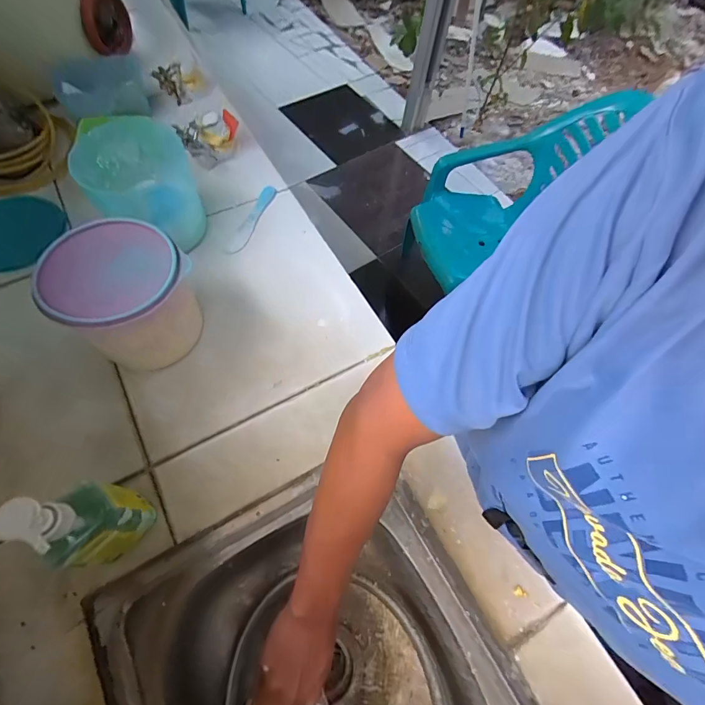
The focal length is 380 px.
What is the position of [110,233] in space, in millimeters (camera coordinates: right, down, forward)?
(-311, -154, 483)

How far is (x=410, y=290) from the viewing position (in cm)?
183.1

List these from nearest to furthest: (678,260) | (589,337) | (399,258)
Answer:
1. (678,260)
2. (589,337)
3. (399,258)

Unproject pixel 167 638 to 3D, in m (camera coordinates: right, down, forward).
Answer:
(-0.220, 0.338, 0.450)

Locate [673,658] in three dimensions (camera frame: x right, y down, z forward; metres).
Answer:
(0.184, 0.176, 0.225)

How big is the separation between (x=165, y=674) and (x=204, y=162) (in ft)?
2.687

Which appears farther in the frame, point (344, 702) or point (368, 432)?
point (344, 702)

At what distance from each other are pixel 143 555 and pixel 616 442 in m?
0.516

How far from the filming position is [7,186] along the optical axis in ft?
2.270

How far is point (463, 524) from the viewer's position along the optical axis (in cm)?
50.7

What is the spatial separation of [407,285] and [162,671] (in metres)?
1.617

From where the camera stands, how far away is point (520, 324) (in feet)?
0.716

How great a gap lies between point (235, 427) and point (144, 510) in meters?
0.146

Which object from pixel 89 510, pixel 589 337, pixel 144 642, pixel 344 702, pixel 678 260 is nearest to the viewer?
pixel 678 260

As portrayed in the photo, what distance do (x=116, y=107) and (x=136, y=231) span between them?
20.64 inches

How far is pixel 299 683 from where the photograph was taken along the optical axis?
0.406 metres

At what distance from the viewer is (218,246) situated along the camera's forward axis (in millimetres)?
677

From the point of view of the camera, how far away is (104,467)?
1.676ft

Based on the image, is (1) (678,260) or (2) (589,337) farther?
(2) (589,337)

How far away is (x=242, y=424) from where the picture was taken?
0.544 metres

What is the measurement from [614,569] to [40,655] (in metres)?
0.573

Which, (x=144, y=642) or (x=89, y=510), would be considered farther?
(x=144, y=642)

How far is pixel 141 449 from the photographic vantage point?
52.9 cm
